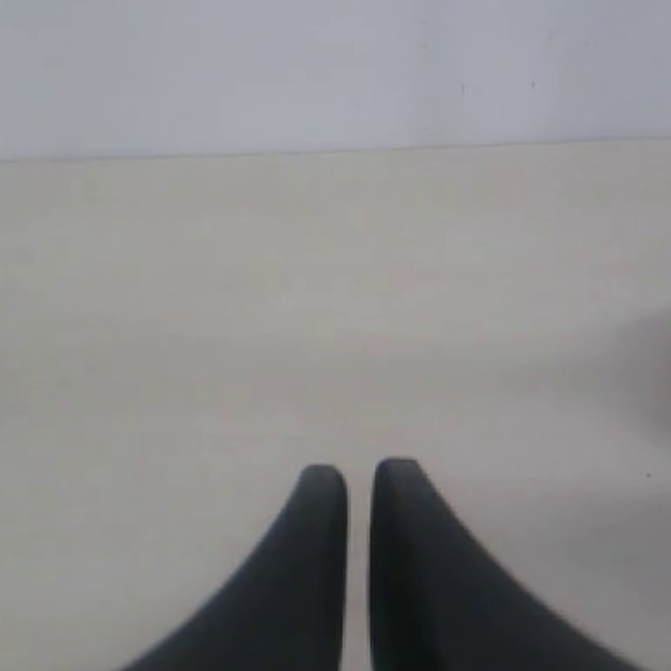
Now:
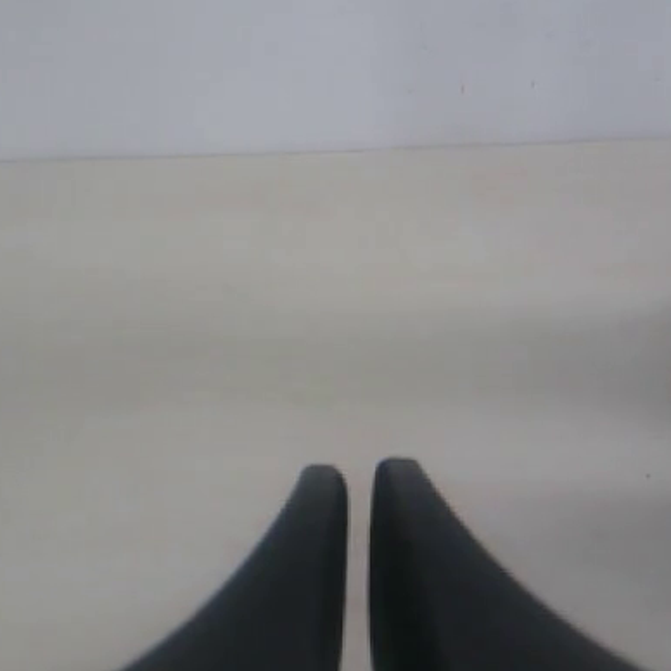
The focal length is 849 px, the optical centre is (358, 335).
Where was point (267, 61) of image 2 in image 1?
[265, 61]
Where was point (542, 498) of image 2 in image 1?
[541, 498]
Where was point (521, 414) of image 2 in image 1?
[520, 414]
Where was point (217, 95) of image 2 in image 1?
[215, 95]
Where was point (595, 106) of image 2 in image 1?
[594, 107]
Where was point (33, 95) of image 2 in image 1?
[31, 95]
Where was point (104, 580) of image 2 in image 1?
[103, 579]
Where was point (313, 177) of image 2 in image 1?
[312, 177]
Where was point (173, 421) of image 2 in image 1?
[172, 420]
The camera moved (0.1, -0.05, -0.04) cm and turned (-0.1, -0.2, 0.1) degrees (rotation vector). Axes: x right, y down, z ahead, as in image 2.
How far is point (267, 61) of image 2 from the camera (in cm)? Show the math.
Match in image 1: (265, 61)
Lens distortion: small
Corrected for the turn = (265, 61) rotated by (0.1, 0.2, -0.1) degrees = (267, 60)
Parallax in y = 60 − 61 = -1 px, too small to triangulate
Depth by eye ≈ 60.5 cm
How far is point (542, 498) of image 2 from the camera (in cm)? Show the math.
Match in image 1: (541, 498)
Lens distortion: small
Corrected for the turn = (541, 498) rotated by (0.1, 0.2, -0.1) degrees = (544, 496)
Parallax in x = 544 − 542 = 2 px, too small to triangulate
Depth by eye ≈ 34.8 cm
